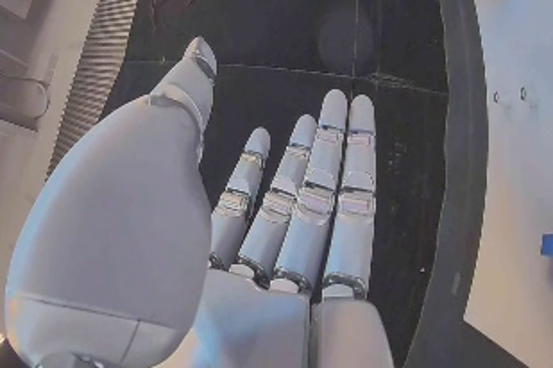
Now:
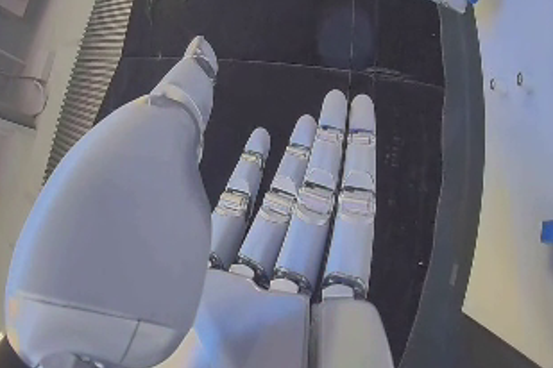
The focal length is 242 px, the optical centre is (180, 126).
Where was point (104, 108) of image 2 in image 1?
[106, 110]
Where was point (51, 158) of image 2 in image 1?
[52, 160]
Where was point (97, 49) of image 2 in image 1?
[100, 51]
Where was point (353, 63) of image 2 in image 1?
[356, 67]
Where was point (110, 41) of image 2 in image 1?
[112, 45]
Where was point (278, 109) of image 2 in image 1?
[278, 110]
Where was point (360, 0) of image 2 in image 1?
[363, 6]
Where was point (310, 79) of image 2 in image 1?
[311, 82]
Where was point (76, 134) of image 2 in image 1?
[77, 136]
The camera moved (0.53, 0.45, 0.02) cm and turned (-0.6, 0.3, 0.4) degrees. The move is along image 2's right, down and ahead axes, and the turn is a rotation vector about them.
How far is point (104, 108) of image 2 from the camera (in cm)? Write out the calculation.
Same point in image 1: (106, 110)
Lens distortion: small
Corrected for the turn = (106, 110) rotated by (0.6, -0.3, -0.4) degrees = (104, 108)
Disparity in x = 104 - 104 = 0 px, too small to triangulate
Depth by eye ~ 132.4 cm
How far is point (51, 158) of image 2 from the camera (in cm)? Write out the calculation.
Same point in image 1: (52, 160)
Lens distortion: too large to triangulate
Depth by eye ~ 162.2 cm
